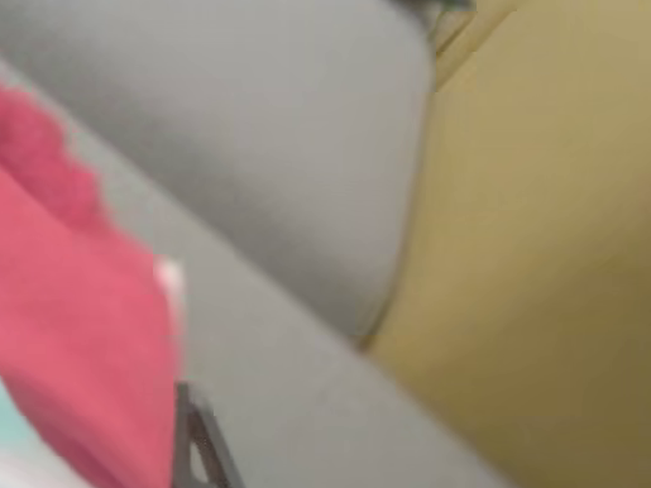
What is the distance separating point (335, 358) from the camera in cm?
38.2

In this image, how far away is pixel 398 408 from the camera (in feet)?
1.307

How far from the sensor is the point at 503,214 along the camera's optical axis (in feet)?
2.039

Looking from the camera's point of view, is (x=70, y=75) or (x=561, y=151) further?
(x=561, y=151)

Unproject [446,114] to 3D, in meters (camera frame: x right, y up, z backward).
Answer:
(0.186, 0.205, -1.154)

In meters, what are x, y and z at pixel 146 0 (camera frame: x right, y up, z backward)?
(-0.169, 0.230, -0.611)

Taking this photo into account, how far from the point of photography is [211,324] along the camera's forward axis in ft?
1.013

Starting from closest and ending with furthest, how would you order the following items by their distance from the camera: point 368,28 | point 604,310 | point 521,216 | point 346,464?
1. point 346,464
2. point 604,310
3. point 521,216
4. point 368,28

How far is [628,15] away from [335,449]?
708 mm

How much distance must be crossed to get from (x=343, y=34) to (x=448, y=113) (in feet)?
0.723

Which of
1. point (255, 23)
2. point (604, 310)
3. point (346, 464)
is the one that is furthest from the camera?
point (255, 23)

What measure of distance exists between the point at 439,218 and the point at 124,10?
15.36 inches

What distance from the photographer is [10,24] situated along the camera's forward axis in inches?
19.67

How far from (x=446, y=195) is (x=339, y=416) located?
1.635ft

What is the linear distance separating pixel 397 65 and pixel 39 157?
1.042 m

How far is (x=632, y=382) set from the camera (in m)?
0.493

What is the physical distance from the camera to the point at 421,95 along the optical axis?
1212 mm

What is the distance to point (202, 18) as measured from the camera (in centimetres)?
67.0

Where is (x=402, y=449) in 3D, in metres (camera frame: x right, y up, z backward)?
(0.043, -0.114, -0.355)

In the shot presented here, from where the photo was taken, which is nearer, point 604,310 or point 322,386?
point 322,386

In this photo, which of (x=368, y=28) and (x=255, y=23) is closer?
(x=255, y=23)

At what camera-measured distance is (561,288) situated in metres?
0.500

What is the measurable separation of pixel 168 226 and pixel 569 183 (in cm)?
34.6
